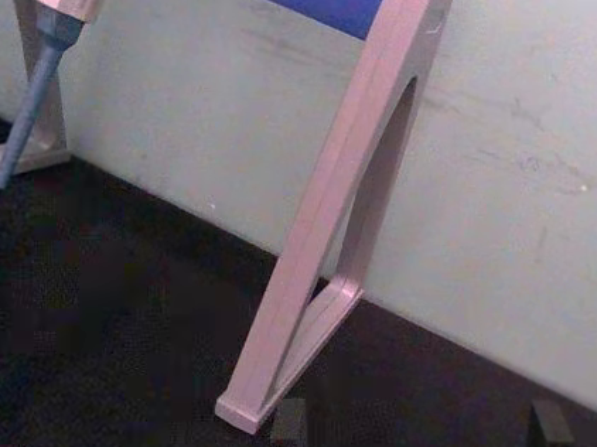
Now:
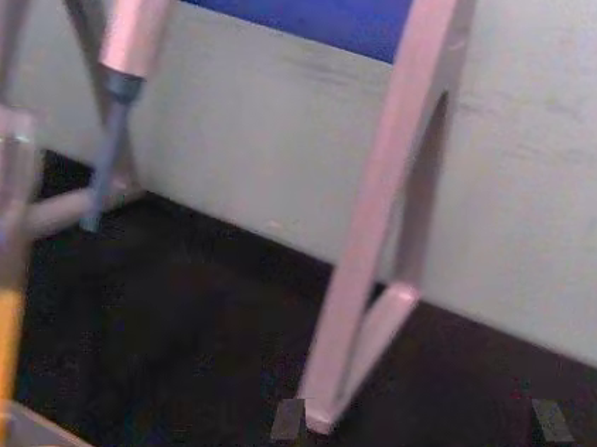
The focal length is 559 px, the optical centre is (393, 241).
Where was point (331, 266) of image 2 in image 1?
[271, 256]
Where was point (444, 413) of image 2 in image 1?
[380, 419]
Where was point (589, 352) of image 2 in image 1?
[528, 365]
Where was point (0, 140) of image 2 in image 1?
out of view
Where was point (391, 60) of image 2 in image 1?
[363, 35]
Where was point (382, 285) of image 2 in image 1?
[324, 279]
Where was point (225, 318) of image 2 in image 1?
[149, 301]
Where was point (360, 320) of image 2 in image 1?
[301, 312]
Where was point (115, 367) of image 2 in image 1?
[14, 344]
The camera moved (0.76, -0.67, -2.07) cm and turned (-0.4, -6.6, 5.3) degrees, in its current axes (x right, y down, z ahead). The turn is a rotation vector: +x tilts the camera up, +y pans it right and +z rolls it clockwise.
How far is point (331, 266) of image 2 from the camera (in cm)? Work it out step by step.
Same point in image 1: (271, 256)
Lens distortion: small
With the camera's turn undone = (271, 256) rotated by (0.4, 6.6, -5.3) degrees = (339, 260)
Parallax in x = 339 - 331 = 8 px, too small to triangulate
Depth ≈ 48.8 cm
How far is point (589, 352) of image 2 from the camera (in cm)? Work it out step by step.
Same point in image 1: (528, 365)
Lens distortion: small
With the camera's turn undone = (528, 365) rotated by (0.4, 6.6, -5.3) degrees = (609, 349)
Parallax in x = 609 - 589 = 20 px
Pixels from centre = 609 - 393 = 216 px
Depth = (focal length · move right - pixels from centre · move ahead) / parallax = (559 · 0.76 - 216 · (-2.07)) / 20 = (424.84 - (-447.12)) / 20 = 871.96 / 20 = 43.6 cm
